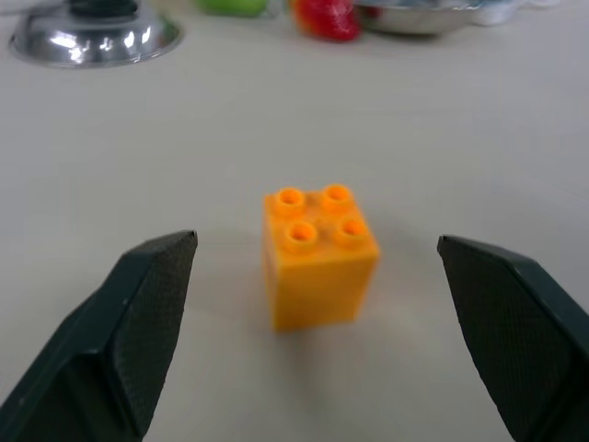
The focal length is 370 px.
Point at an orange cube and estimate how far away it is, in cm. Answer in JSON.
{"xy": [321, 255], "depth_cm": 11.3}
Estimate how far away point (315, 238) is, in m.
0.115
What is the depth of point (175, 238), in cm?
9.1
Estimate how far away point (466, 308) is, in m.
0.087
